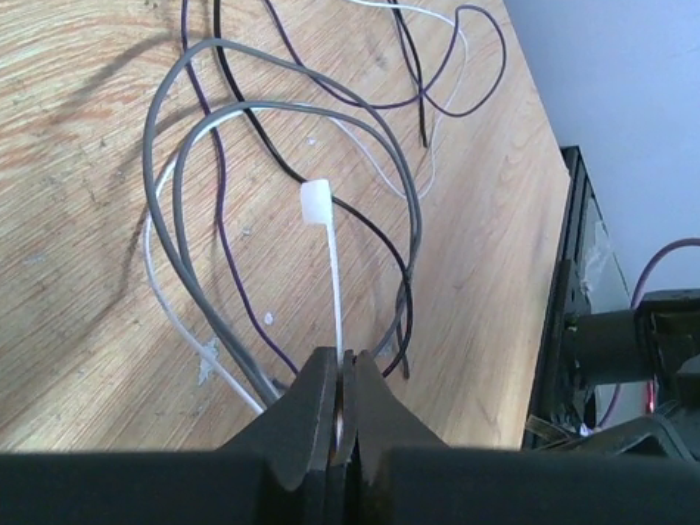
Q: Nearer to camera: point x=582, y=22, or point x=103, y=283?
A: point x=103, y=283
Q: Could you estimate how far point x=691, y=227 is from the camera?
A: 741 millimeters
Q: Guess how far point x=672, y=90 is from the lens.
A: 649 millimeters
Q: how far is it point x=439, y=226 to point x=582, y=22
A: 405 millimeters
Q: is the camera less than 600 millimeters away from point x=382, y=213
A: yes
Q: Is point x=553, y=378 set back farther from the camera than point x=439, y=226?
A: yes
Q: If you stretched a string from point x=691, y=227 straight to point x=382, y=213, how long would it be?
A: 598 millimeters
Q: Give me the direct distance from point x=553, y=378 to point x=103, y=283.
A: 386 millimeters
